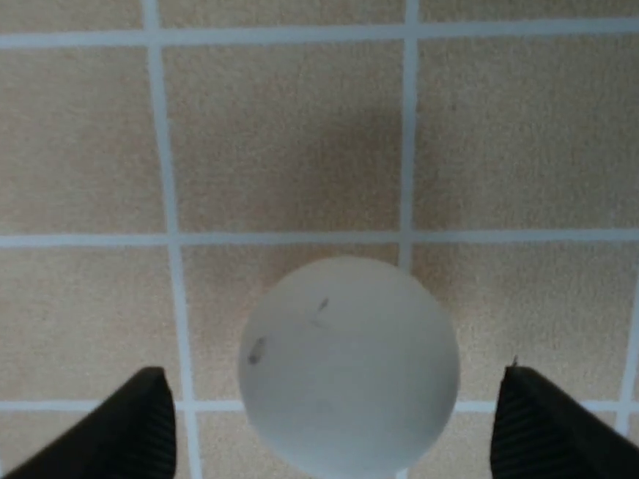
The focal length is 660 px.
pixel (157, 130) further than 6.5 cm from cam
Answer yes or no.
Yes.
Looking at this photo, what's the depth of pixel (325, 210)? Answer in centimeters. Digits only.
13.3
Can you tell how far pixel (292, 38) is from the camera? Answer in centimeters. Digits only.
12.3
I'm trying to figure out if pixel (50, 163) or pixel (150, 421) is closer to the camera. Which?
pixel (150, 421)
